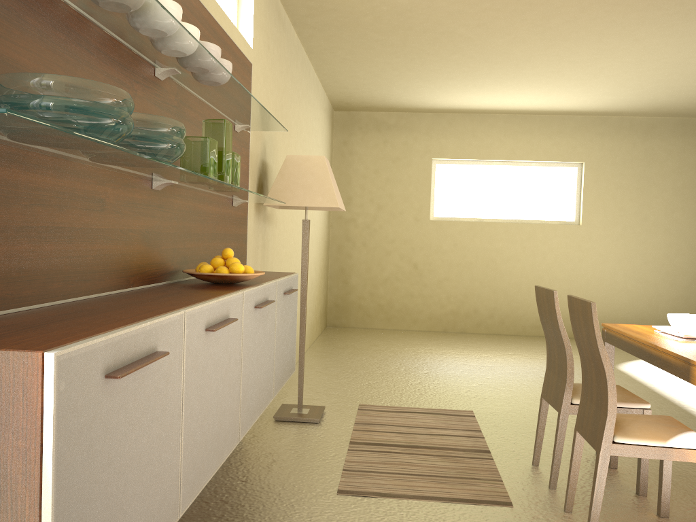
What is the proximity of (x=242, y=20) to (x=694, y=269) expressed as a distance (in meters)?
6.96

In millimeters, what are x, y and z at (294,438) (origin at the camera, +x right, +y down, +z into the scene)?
(-329, 1093, 3722)

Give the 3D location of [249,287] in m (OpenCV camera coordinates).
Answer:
(-0.39, 0.11, 2.36)

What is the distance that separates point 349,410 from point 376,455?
35.3 inches

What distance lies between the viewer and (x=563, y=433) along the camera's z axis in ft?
10.0

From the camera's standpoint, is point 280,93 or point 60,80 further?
point 280,93

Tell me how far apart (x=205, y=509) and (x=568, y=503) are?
1674mm

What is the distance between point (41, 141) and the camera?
4.23 feet

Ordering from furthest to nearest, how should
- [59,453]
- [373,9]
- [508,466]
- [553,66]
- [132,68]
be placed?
1. [553,66]
2. [373,9]
3. [508,466]
4. [132,68]
5. [59,453]

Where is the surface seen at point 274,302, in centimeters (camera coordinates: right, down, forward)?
(-32, 18, 264)

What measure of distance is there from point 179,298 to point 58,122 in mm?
768

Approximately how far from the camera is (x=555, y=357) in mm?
3232

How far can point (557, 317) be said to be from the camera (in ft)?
9.99

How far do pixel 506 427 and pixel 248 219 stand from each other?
7.28ft

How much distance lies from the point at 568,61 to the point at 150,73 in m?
4.70

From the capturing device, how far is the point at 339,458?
3404 millimetres

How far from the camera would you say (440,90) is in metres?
7.00

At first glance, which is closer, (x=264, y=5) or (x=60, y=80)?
(x=60, y=80)

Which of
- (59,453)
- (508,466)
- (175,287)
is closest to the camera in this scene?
(59,453)

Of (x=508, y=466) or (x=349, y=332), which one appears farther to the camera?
(x=349, y=332)

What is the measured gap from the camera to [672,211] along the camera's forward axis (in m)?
8.00

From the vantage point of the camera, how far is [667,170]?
315 inches

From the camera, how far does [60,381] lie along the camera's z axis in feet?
3.34
